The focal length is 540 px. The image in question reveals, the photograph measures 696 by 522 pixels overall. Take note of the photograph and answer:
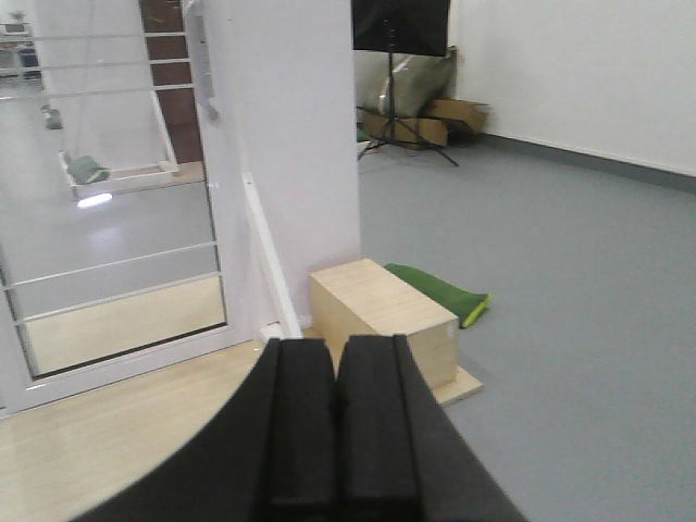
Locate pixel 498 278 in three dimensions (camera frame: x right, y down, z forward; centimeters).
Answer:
(66.6, 17.2, 220.3)

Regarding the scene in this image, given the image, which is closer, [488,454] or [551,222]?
[488,454]

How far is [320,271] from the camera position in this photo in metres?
1.806

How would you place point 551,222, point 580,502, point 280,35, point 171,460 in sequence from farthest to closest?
point 551,222 → point 280,35 → point 580,502 → point 171,460

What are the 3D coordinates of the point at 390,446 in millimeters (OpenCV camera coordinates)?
(9, 33, 86)

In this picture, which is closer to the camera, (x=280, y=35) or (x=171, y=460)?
(x=171, y=460)

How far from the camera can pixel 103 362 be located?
62.01 inches

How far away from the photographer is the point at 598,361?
1.658 m

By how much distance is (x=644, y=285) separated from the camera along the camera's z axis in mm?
2095

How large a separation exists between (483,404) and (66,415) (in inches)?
44.83

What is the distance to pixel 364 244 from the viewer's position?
8.597ft

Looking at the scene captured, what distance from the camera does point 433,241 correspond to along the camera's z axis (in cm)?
260.2

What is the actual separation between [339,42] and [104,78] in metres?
0.682

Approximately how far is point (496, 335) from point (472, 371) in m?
0.232

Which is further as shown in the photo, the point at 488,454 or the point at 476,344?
the point at 476,344

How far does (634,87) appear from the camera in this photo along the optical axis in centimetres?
318.6

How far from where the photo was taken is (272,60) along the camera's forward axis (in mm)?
1560

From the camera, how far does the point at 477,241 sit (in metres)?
2.573

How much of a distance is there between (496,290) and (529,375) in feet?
1.781

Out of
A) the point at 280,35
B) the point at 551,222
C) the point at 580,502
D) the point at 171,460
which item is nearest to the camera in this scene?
the point at 171,460

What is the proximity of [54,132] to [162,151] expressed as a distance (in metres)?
0.263

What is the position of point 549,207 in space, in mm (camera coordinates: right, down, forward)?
(1175, -163, 2968)

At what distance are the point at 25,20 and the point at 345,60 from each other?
2.794ft
